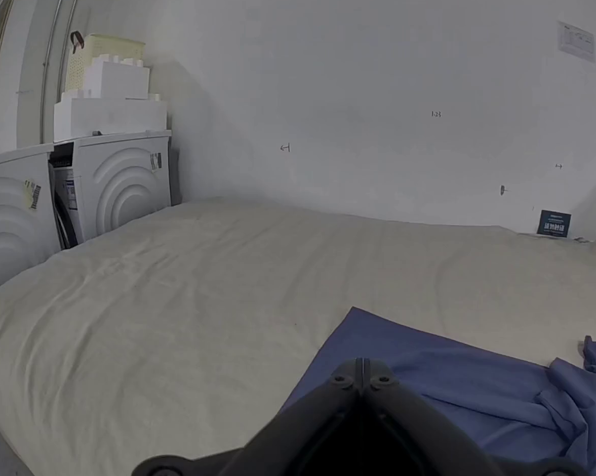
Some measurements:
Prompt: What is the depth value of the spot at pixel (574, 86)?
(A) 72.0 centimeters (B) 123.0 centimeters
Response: (A)

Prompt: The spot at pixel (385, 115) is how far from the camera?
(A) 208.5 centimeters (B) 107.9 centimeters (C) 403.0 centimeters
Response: (B)

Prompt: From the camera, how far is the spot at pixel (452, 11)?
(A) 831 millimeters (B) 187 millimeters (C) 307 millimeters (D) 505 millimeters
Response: (A)

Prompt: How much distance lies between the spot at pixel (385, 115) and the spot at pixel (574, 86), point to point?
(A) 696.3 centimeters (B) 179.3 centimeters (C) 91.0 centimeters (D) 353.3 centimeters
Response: (C)

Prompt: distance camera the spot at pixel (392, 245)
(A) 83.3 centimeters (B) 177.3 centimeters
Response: (A)

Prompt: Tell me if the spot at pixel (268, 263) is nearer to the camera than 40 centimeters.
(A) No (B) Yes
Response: (A)

